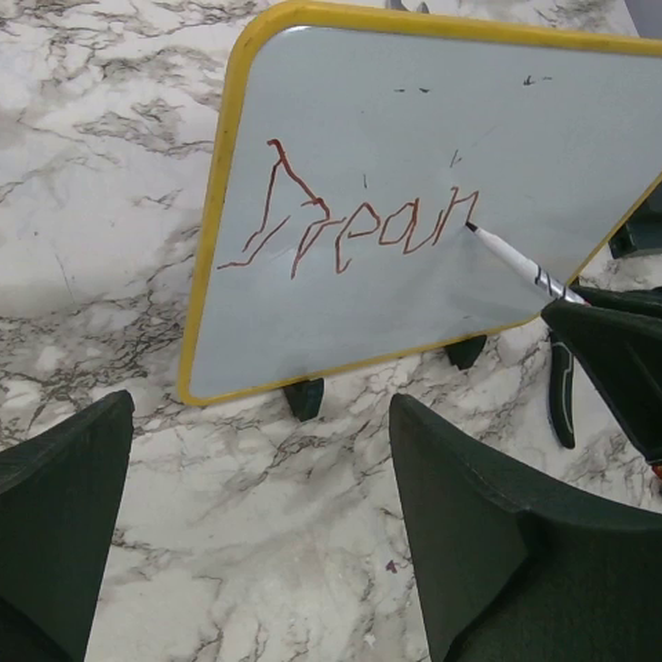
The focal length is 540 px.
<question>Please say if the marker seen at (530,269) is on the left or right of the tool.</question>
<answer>right</answer>
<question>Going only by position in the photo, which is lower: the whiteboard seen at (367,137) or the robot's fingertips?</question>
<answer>the robot's fingertips</answer>
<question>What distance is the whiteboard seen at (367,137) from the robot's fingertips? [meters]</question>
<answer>0.116</answer>
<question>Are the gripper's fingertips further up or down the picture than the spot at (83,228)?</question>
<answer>down</answer>
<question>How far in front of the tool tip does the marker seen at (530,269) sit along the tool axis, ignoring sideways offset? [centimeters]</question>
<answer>11.4</answer>
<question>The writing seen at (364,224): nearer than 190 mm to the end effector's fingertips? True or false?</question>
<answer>true</answer>
